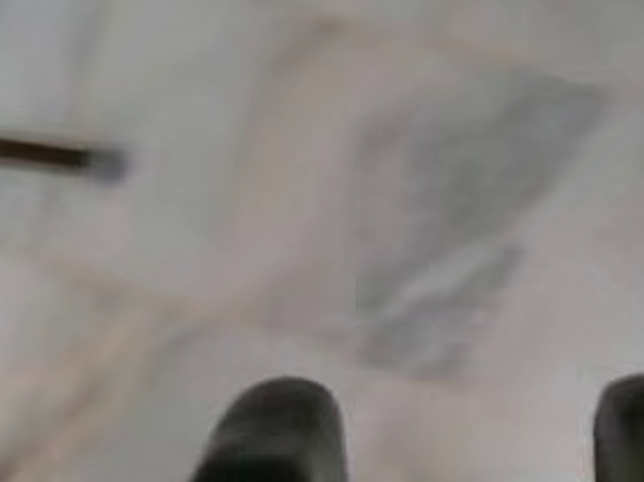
Q: Depth reading at the spot at pixel [158, 114]?
A: Approximately 80.2 centimetres
Q: Could you estimate how far the spot at pixel [201, 254] is from the camera?
A: Approximately 72.3 centimetres
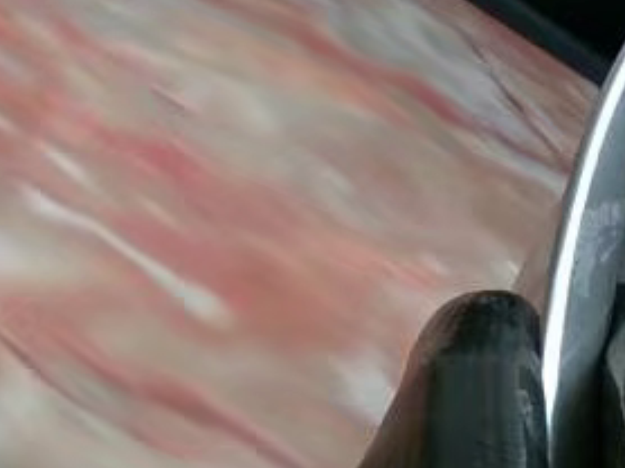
Q: Depth reading at the spot at pixel [138, 370]?
A: Approximately 25.6 centimetres
Q: Could you estimate how far the spot at pixel [513, 93] is from the camera?
A: Approximately 71.5 centimetres
